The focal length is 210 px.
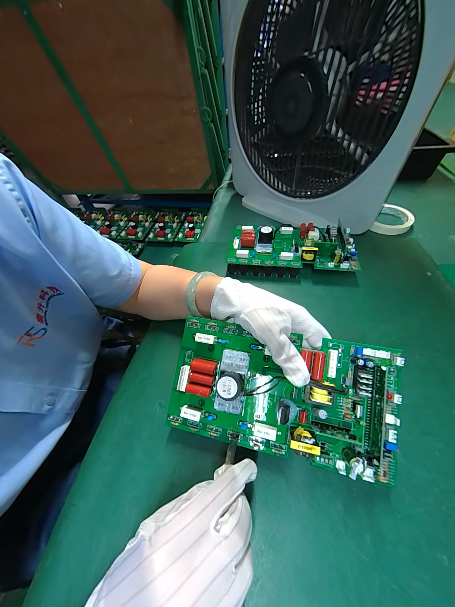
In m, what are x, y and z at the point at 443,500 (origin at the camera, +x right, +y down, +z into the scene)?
(0.206, 0.188, 0.199)

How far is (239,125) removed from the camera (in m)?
0.461

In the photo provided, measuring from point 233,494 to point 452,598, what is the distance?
189 millimetres

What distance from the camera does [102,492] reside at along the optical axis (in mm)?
221

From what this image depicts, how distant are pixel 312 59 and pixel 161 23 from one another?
0.444m

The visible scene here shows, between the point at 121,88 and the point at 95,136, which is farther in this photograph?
the point at 95,136

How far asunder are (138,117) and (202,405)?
0.879m

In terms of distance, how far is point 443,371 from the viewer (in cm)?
26.8

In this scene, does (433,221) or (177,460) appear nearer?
(177,460)

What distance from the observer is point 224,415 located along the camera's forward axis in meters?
0.229

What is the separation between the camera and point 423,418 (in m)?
0.241

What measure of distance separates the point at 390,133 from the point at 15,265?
20.14 inches

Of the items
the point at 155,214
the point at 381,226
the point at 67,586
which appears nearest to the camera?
the point at 67,586

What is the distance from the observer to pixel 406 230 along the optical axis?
43.8 centimetres

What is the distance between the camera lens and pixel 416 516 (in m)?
0.195

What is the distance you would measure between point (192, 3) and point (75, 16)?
291 mm

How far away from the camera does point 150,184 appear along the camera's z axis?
90.1 centimetres

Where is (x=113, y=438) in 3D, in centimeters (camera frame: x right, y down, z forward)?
(-13.8, 16.3, 25.3)

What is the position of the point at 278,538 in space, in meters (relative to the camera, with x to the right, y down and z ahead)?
(0.048, 0.218, 0.195)

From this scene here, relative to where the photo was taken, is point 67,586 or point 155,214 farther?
point 155,214

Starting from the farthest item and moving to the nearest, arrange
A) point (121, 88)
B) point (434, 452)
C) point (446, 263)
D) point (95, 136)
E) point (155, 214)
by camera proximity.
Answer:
point (155, 214), point (95, 136), point (121, 88), point (446, 263), point (434, 452)

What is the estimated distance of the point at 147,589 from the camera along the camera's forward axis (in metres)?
0.124

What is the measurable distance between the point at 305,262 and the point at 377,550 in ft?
1.134
